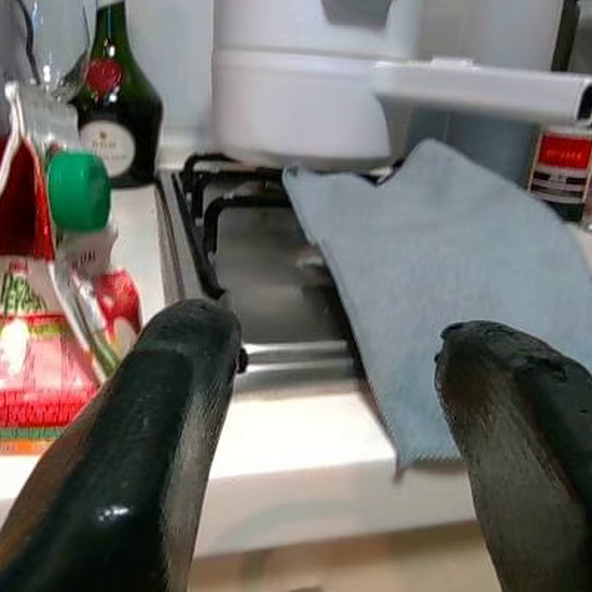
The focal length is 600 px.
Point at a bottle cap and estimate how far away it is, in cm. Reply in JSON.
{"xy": [78, 182], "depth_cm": 19.2}
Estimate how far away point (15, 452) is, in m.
0.197
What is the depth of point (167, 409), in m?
0.067
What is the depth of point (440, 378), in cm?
10.5
